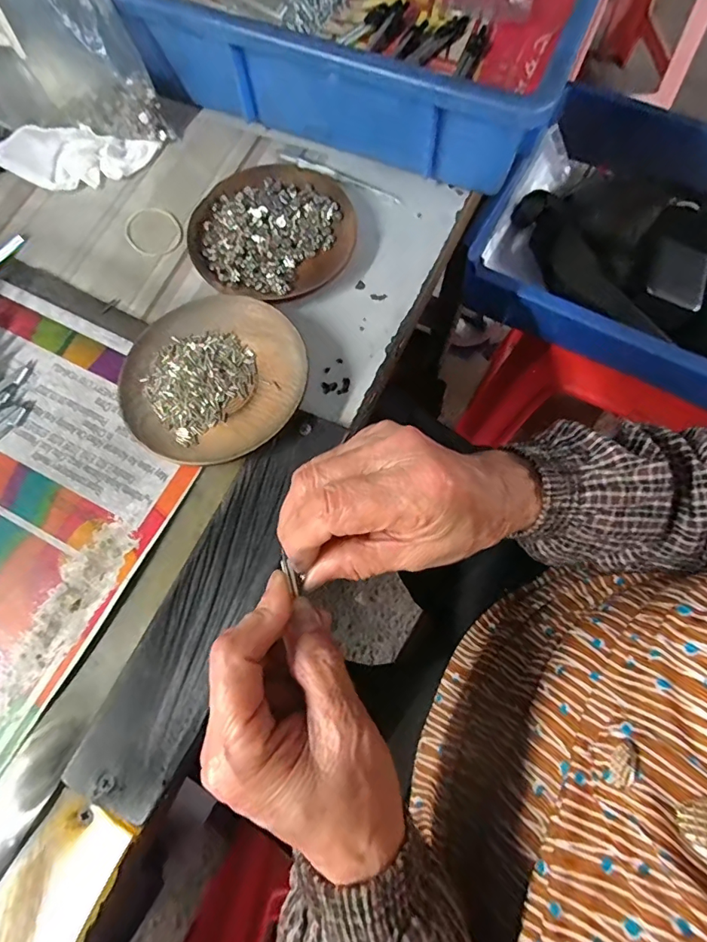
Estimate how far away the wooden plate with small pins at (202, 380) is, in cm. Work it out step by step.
Edges: (118, 380), (307, 380)
Actual size ≈ 11.9 cm
Size in the image = 307 − 118 = 189 px
Focal length ≈ 470 px
Distance = focal length × actual size ÷ size in the image = 470 × 11.9 ÷ 189 = 29.6 cm
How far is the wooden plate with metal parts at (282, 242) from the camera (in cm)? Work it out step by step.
Edges: (187, 233), (356, 233)
Actual size ≈ 12.0 cm
Size in the image = 356 − 187 = 169 px
Distance = focal length × actual size ÷ size in the image = 470 × 12.0 ÷ 169 = 33.4 cm
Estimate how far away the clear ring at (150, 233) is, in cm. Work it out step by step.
Edges: (124, 233), (184, 233)
Actual size ≈ 4.5 cm
Size in the image = 184 − 124 = 60 px
Distance = focal length × actual size ÷ size in the image = 470 × 4.5 ÷ 60 = 35.2 cm
